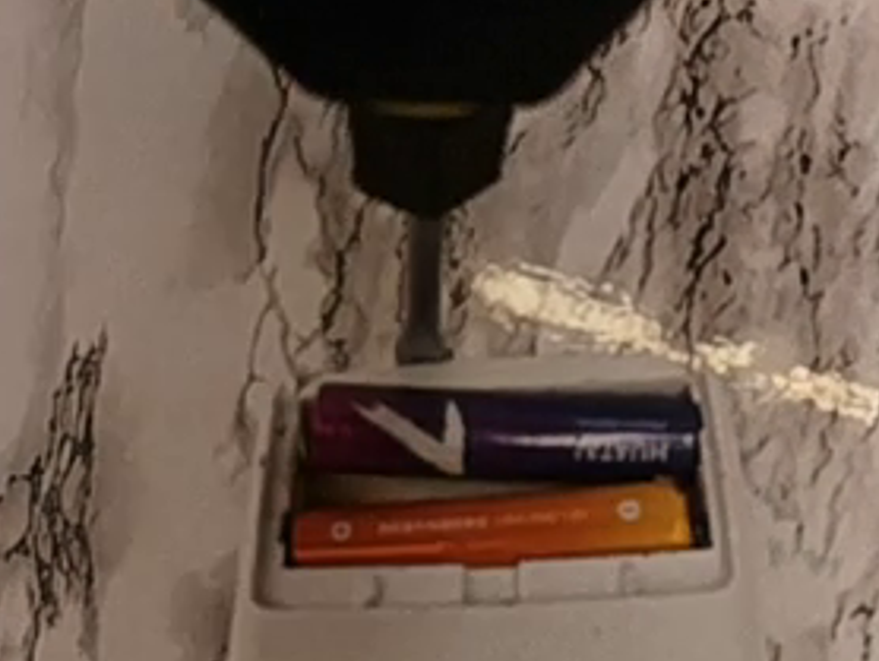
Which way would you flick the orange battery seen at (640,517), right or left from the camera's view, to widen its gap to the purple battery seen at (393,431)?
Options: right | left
right
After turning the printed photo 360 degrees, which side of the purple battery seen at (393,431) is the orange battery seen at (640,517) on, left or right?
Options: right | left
right
